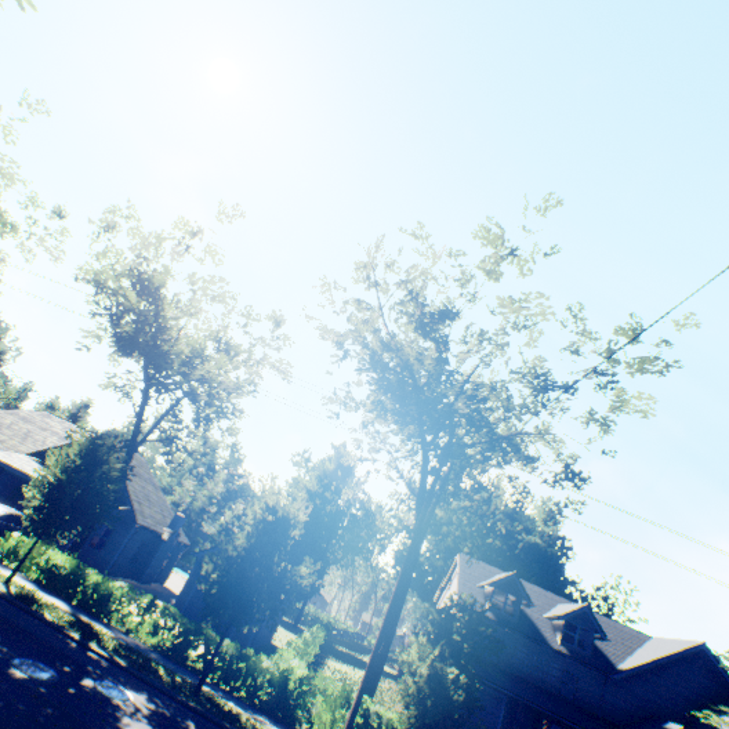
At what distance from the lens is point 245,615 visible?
14418 mm

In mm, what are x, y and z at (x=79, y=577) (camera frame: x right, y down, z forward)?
(-11823, 8824, 17235)

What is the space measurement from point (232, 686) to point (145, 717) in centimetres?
617

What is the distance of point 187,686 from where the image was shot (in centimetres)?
1388

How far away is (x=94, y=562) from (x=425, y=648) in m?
23.1

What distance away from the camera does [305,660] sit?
22.3 m

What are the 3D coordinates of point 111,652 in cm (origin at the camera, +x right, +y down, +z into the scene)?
(-826, 935, 1351)

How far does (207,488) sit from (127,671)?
208 feet

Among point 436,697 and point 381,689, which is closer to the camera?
point 436,697

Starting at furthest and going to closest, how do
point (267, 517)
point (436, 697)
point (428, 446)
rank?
point (428, 446) > point (267, 517) > point (436, 697)

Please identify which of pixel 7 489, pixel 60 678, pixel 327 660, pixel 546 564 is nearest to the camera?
pixel 60 678

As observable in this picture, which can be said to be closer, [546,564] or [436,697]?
[436,697]

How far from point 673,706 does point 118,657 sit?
33829 millimetres

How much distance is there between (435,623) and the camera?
15021 mm

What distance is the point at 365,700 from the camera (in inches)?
618

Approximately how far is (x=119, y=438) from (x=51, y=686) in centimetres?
1060

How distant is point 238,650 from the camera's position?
16223mm

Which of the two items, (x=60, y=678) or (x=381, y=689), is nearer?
(x=60, y=678)

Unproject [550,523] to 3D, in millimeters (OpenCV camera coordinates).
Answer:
(28579, 24955, 69678)

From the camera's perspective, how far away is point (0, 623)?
461 inches

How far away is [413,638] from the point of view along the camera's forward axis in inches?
585

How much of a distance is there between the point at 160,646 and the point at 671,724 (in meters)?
29.6

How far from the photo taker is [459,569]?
34552 mm
